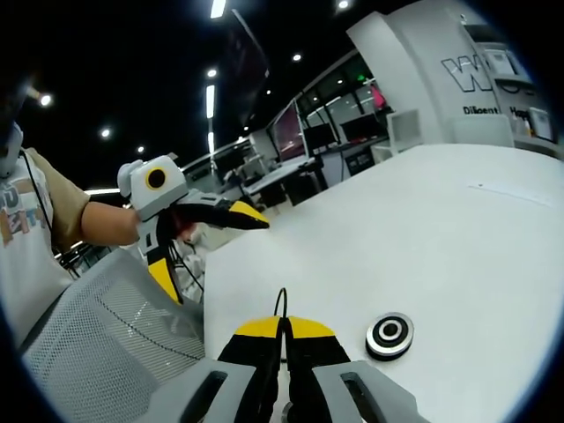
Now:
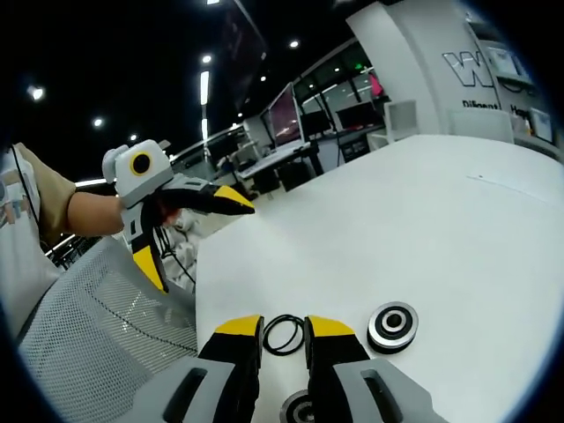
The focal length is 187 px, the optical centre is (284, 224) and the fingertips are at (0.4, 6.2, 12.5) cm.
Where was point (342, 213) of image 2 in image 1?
[345, 227]
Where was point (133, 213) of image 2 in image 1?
[149, 226]
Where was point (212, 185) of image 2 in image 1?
[227, 200]
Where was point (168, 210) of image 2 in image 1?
[183, 224]
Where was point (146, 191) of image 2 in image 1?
[162, 205]
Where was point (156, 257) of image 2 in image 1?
[171, 270]
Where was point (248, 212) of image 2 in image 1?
[264, 227]
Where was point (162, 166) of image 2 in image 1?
[177, 182]
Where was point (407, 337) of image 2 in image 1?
[403, 345]
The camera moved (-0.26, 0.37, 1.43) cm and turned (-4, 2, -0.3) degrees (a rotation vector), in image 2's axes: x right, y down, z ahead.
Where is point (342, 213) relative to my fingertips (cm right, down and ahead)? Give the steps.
Same point in image 1: (345, 227)
Lens distortion: small
Corrected for the turn = (345, 227) rotated by (4, -2, 0.3) degrees = (338, 214)
Disparity in x = 338 - 342 = -4 px, too small to triangulate
Depth ≈ 33.1 cm
Right of the camera ≈ 10.6 cm
Down from the camera ≈ -1.9 cm
Offset = (right, down, depth) - fingertips = (10.6, -1.9, 33.1) - (0.4, 6.2, 12.5) = (10.2, -8.1, 20.6) cm
Between the fingers? no
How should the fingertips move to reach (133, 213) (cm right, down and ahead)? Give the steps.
Same point in image 1: (149, 226)
Lens distortion: too large to triangulate
Depth ≈ 16.7 cm
Right of the camera ≈ -17.8 cm
Down from the camera ≈ -1.2 cm
Offset = (right, down, depth) - fingertips = (-17.8, -1.2, 16.7) - (0.4, 6.2, 12.5) = (-18.2, -7.4, 4.2) cm
Between the fingers? no
